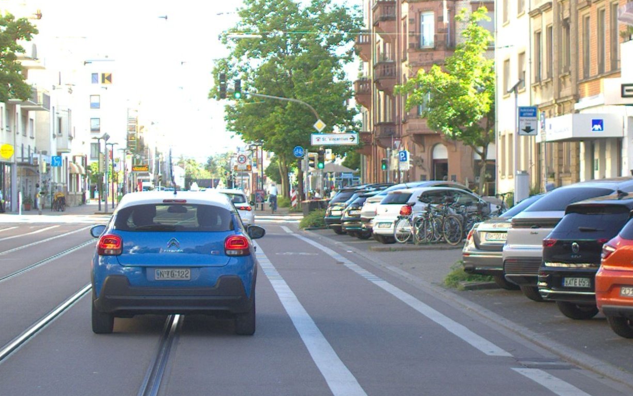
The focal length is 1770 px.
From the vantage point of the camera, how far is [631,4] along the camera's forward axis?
182 ft

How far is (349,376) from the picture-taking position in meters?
14.6

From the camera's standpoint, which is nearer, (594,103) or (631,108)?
(631,108)

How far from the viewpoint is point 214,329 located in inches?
735

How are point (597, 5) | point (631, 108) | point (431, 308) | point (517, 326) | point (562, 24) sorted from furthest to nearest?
point (562, 24) > point (597, 5) > point (631, 108) > point (431, 308) > point (517, 326)

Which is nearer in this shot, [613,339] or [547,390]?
[547,390]

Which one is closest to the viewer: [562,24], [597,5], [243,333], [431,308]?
[243,333]

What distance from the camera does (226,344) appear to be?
17188 mm

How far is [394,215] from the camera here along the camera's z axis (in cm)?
4552

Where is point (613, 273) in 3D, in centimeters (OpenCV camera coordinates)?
(291, 73, 1751)

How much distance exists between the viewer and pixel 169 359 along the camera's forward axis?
15.7 metres

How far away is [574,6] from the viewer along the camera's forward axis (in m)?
63.4

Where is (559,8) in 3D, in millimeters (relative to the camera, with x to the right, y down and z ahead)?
(9006, -7004, 66361)

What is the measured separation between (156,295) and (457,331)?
405 cm

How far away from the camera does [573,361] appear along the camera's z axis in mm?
16778

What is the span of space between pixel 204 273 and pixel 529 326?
185 inches

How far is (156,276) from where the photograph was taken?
17.3 m

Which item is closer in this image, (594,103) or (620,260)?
(620,260)

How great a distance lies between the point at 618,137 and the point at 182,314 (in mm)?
40640

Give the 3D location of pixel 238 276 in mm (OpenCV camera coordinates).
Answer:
(-761, 764, 17406)

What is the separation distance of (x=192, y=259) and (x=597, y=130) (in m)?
37.6

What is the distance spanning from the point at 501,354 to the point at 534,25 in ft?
186

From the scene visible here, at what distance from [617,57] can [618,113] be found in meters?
4.20
